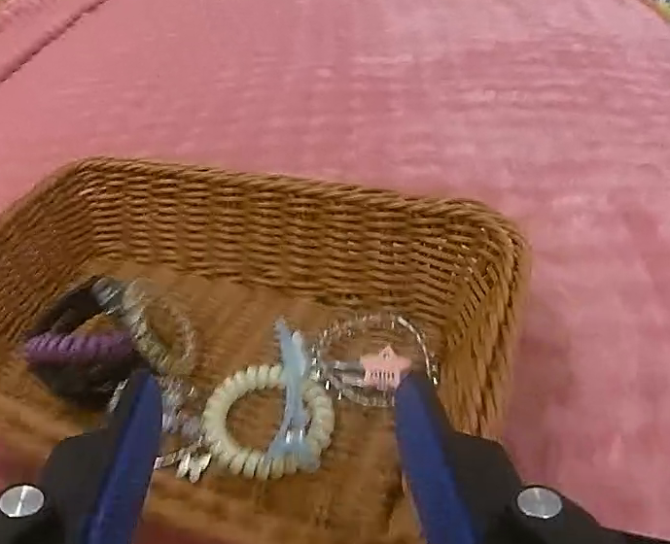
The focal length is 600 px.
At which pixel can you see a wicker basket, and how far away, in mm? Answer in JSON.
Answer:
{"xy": [245, 216], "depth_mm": 330}

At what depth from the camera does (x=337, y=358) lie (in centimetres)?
27.7

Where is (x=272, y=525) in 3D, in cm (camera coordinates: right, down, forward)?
(-1.8, 7.8, 17.2)

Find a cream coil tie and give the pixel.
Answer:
(242, 424)

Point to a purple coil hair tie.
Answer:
[77,350]

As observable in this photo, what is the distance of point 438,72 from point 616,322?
0.34 meters

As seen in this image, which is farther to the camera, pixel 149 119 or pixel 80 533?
pixel 149 119

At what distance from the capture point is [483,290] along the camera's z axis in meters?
0.27

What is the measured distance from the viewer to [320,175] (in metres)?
0.43

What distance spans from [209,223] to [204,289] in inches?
1.51

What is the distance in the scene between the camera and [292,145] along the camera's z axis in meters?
0.47

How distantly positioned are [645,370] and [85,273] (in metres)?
0.33

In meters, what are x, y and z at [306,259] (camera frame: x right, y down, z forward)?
(-0.015, -0.007, 0.323)

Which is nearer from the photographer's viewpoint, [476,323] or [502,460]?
[502,460]

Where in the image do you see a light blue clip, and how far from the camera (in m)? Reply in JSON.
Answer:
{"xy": [298, 390], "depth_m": 0.250}

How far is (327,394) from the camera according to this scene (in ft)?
0.84

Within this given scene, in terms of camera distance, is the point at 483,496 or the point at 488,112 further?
the point at 488,112

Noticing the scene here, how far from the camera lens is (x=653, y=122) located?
46.3 centimetres

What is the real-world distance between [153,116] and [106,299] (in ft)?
1.09

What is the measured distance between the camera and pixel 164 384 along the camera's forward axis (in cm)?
25.3

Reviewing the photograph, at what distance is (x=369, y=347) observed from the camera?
28.5cm
